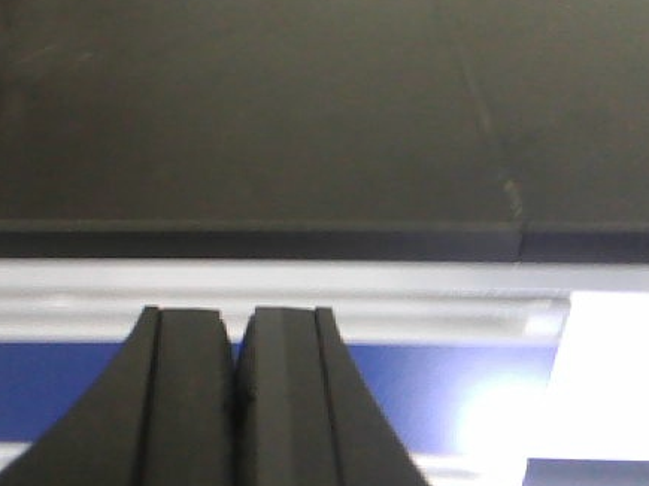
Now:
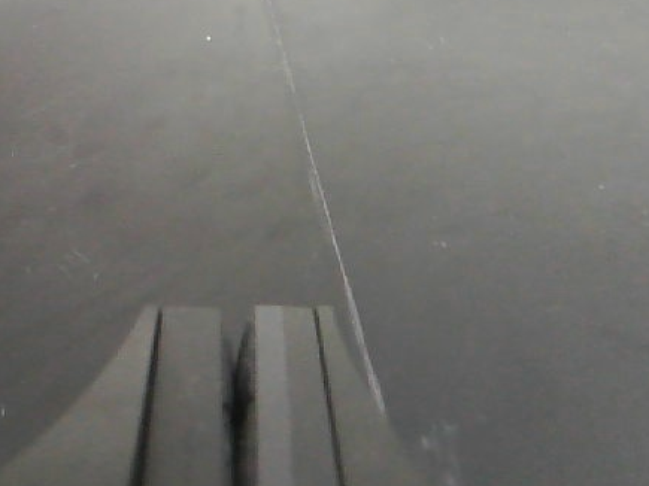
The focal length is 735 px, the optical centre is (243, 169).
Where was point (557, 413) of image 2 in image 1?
[602, 134]
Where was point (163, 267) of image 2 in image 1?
[340, 58]
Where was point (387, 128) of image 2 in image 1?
out of view
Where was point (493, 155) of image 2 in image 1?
[582, 12]
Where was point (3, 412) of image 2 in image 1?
[247, 114]
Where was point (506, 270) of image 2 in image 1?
[581, 70]
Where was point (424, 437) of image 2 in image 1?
[513, 138]
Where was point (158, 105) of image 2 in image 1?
out of view
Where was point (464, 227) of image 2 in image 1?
[555, 48]
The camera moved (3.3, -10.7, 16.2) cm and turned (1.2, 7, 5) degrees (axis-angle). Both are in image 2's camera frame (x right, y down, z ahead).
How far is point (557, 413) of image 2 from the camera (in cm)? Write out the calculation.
Same point in image 1: (602, 134)
Lens distortion: small
Corrected for the turn = (602, 134) rotated by (-1.2, -7, -5) degrees = (493, 125)
Disparity in y = 125 - 413 = -288 px
Pixels from centre = 125 - 169 = -44 px
Depth = (focal length * move down - pixels from centre * move ahead) / disparity = (735 * (-10.7) - (-44) * 16.2) / (-288) = (-7864.5 - (-712.8)) / (-288) = -7151.7 / (-288) = 24.8 cm
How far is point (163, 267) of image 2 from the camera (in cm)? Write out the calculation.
Same point in image 1: (340, 58)
Lens distortion: small
Corrected for the turn = (340, 58) rotated by (-1.2, -7, -5) degrees = (240, 70)
Disparity in y = 70 - 267 = -197 px
Pixels from centre = 70 - 169 = -99 px
Depth = (focal length * move down - pixels from centre * move ahead) / disparity = (735 * (-10.7) - (-99) * 16.2) / (-197) = (-7864.5 - (-1603.8)) / (-197) = -6260.7 / (-197) = 31.8 cm
